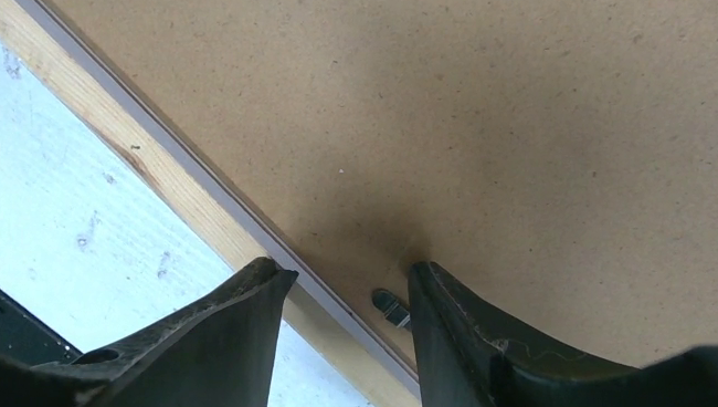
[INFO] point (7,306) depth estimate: 8.8 inches
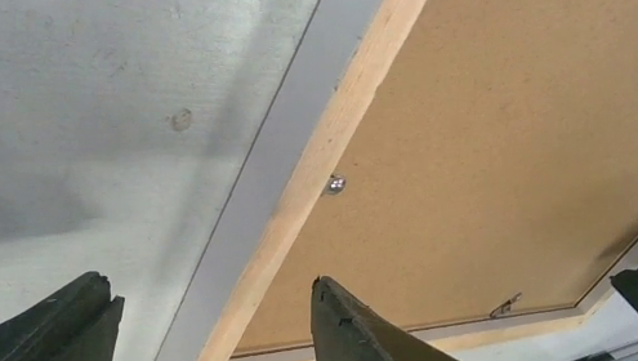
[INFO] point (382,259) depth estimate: 9.4 inches
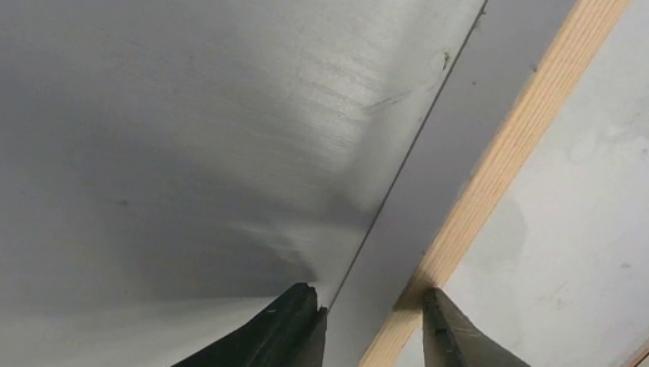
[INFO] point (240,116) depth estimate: 4.3 inches
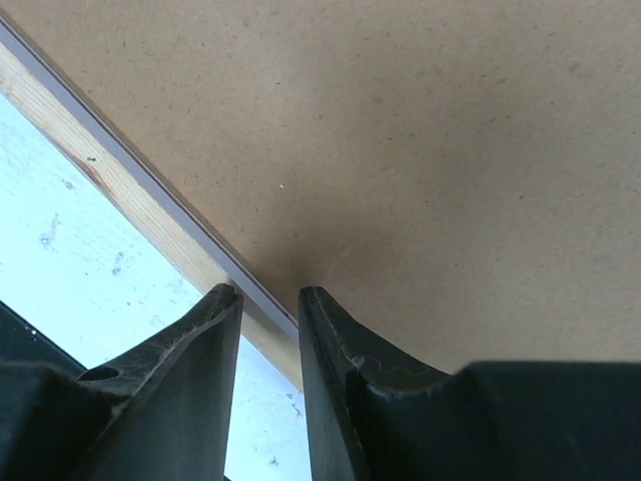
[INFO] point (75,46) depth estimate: 5.2 inches
